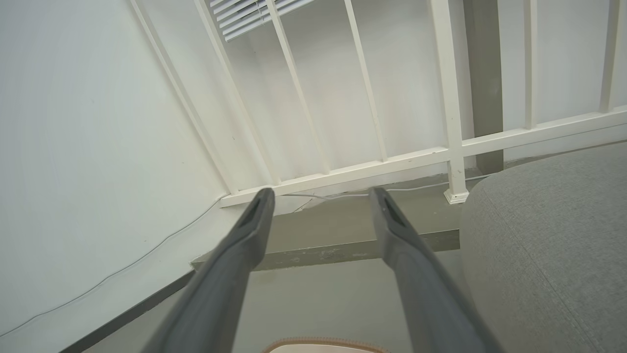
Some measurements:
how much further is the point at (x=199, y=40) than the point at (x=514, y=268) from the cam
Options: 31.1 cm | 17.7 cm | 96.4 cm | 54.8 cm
54.8 cm
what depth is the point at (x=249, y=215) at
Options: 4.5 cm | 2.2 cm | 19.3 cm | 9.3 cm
9.3 cm
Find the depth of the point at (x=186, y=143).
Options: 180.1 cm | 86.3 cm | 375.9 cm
86.3 cm
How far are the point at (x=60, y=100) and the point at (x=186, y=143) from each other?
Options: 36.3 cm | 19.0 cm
36.3 cm
